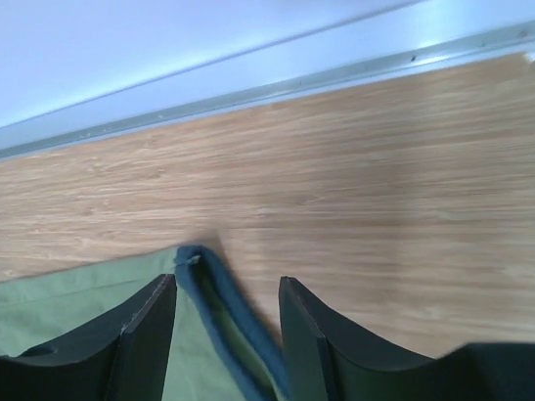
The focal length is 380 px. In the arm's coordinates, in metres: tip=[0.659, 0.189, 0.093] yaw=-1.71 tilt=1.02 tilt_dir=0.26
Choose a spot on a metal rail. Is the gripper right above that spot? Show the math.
Metal rail: pixel (241, 94)
Where the gripper would land: (284, 272)
Gap right in the picture ≈ -0.025 m
Gap up in the picture ≈ 0.097 m
Picture right, in the arm's axes = (cos(yaw), sin(yaw)) = (cos(-1.71), sin(-1.71)) = (-0.139, -0.990)
Picture up, in the arm's axes = (-sin(yaw), cos(yaw)) = (0.990, -0.139)
Move = gap right × picture right + gap up × picture up = -0.025 × (-0.139, -0.990) + 0.097 × (0.990, -0.139) = (0.100, 0.011) m
Goal = tip + move = (0.659, 0.189) + (0.100, 0.011) = (0.759, 0.200) m
Length of the move = √(0.100² + 0.011²) = 0.101 m
Lined up (within 0.02 m)? 0.101 ≥ 0.02, so no
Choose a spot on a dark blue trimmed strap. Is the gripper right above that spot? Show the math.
Dark blue trimmed strap: pixel (232, 323)
Where the gripper would land: (284, 272)
Gap right in the picture ≈ -0.032 m
Gap up in the picture ≈ -0.030 m
Picture right, in the arm's axes = (cos(yaw), sin(yaw)) = (cos(-1.71), sin(-1.71)) = (-0.139, -0.990)
Picture up, in the arm's axes = (-sin(yaw), cos(yaw)) = (0.990, -0.139)
Move = gap right × picture right + gap up × picture up = -0.032 × (-0.139, -0.990) + (-0.030) × (0.990, -0.139) = (-0.025, 0.036) m
Goal = tip + move = (0.659, 0.189) + (-0.025, 0.036) = (0.634, 0.225) m
Length of the move = √((-0.025)² + 0.036²) = 0.044 m
Lined up (within 0.02 m)? 0.044 ≥ 0.02, so no
